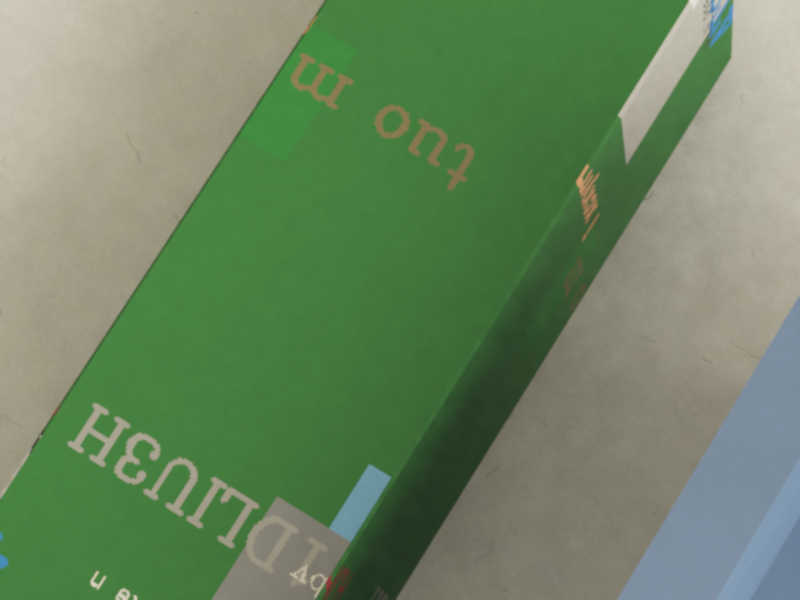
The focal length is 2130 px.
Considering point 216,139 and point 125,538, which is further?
point 216,139

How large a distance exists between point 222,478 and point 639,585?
10.0cm

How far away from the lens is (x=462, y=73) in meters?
0.428

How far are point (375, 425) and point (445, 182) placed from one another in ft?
0.166

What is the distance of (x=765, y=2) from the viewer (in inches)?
19.54

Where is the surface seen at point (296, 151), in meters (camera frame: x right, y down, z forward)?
(-0.021, -0.030, 0.428)

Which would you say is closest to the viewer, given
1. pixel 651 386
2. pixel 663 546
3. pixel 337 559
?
pixel 663 546

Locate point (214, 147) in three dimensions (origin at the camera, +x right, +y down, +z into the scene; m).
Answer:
(-0.044, -0.036, 0.506)

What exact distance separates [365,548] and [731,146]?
13.8 cm

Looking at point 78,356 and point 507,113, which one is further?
point 78,356

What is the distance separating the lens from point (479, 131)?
42.4 cm

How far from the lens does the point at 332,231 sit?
0.423 m

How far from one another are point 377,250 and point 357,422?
3.5 cm

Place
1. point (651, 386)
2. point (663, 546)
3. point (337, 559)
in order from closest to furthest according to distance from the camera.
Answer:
point (663, 546)
point (337, 559)
point (651, 386)

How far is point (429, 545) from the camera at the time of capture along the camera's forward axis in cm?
47.4

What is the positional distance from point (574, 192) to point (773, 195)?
0.271 feet

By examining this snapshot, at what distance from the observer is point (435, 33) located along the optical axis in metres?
0.431

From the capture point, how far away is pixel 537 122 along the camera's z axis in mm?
423

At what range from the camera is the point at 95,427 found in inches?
16.51

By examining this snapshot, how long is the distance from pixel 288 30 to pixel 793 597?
7.02 inches

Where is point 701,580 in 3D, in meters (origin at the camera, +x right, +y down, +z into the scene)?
(0.049, 0.046, 0.346)

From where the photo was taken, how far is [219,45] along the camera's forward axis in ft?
1.681
